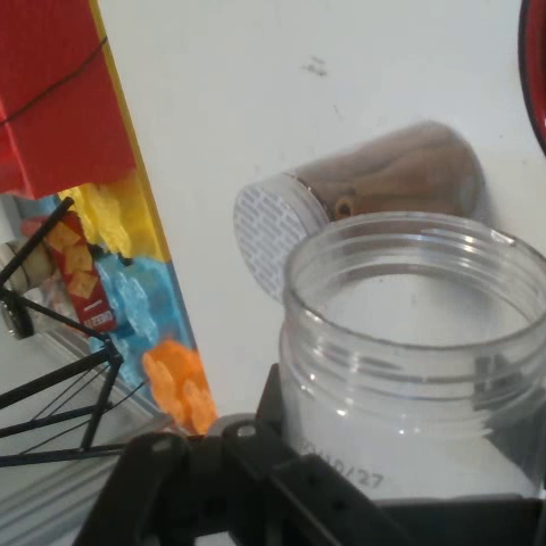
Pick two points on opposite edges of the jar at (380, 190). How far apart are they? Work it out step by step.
Real span ~ 13.1 cm
Opposite edges: (241, 253), (471, 149)
Apparent span = sqrt((471 - 241)**2 + (253 - 149)**2) = 252 px
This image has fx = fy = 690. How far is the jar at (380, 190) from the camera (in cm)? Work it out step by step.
Distance = focal length * real span / apparent span = 690 * 13.1 / 252 = 35.9 cm
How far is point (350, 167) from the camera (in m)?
0.34
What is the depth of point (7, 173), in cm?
86.2
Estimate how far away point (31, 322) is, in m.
1.10
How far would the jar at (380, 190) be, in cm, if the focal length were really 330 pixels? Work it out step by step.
Distance = focal length * real span / apparent span = 330 * 13.1 / 252 = 17.2 cm
